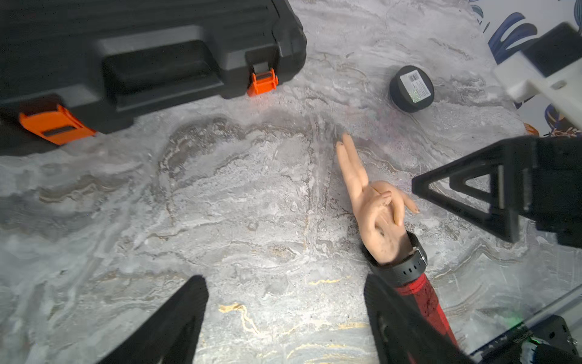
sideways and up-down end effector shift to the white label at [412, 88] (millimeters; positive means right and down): 229, -49
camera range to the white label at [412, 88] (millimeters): 368
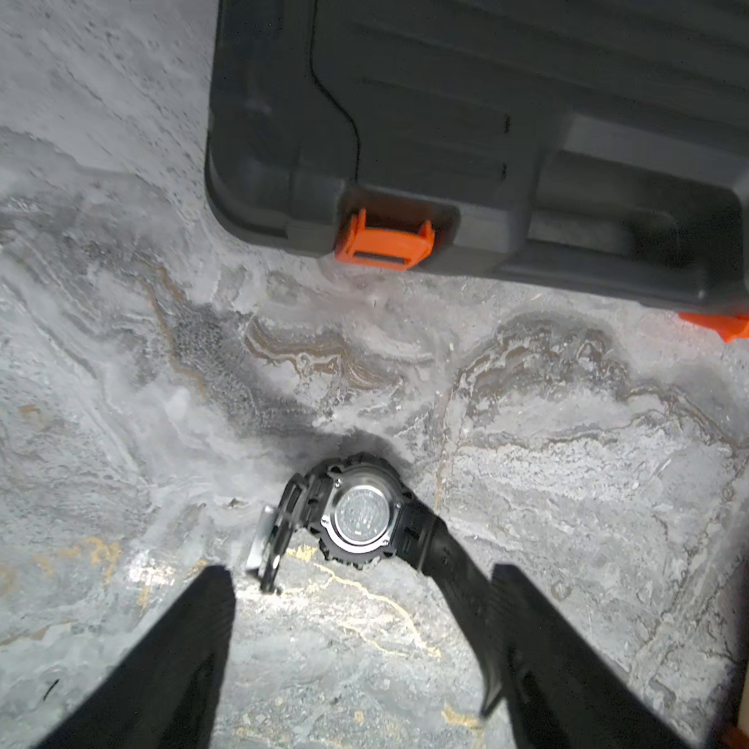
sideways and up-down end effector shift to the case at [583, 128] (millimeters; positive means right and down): 90, -88
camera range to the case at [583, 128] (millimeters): 169
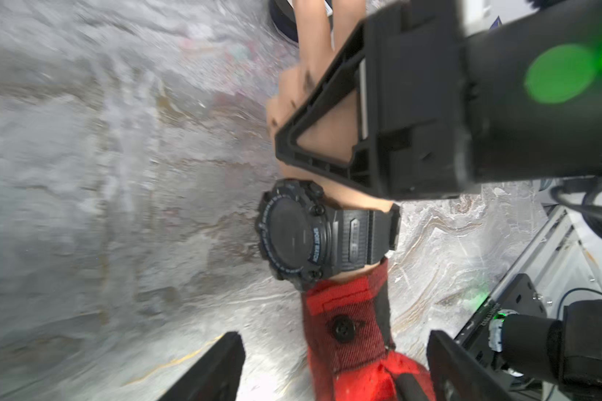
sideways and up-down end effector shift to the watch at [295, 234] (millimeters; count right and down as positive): -24, -10
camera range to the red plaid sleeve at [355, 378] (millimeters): 135
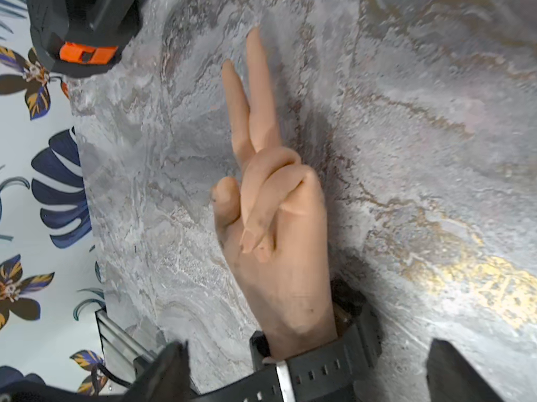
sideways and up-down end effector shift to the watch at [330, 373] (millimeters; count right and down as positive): 9, 89
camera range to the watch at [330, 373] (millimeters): 187
